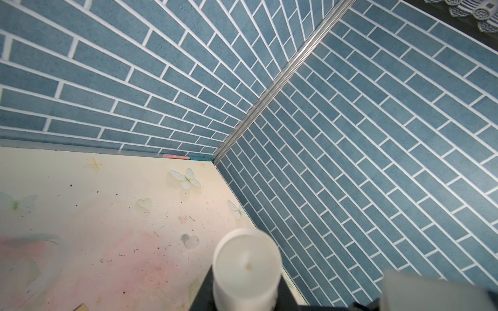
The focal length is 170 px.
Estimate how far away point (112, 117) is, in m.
0.424
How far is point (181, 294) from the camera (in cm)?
35.0
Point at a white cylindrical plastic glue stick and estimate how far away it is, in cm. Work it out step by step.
Location: (246, 259)
Edge pixels: (212, 269), (281, 269)
Span in the image = 281 - 212 = 69 px
Actual span: about 2.2 cm
Depth = focal length * actual span / span in the image = 170 * 2.2 / 69 = 5.4 cm
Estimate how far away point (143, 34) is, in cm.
34.0
